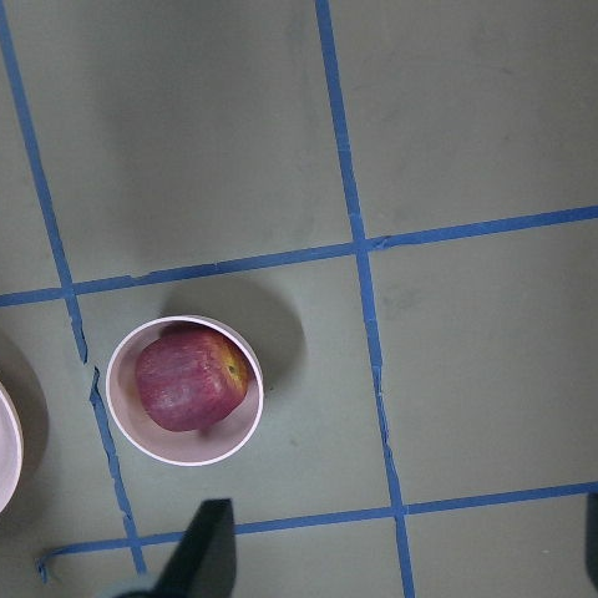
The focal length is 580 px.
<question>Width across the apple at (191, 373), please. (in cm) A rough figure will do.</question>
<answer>about 8cm</answer>
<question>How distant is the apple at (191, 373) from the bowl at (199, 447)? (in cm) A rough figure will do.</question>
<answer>about 8cm</answer>
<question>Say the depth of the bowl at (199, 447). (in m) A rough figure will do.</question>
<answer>about 0.47m</answer>
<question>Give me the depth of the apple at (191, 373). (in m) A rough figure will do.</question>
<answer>about 0.43m</answer>
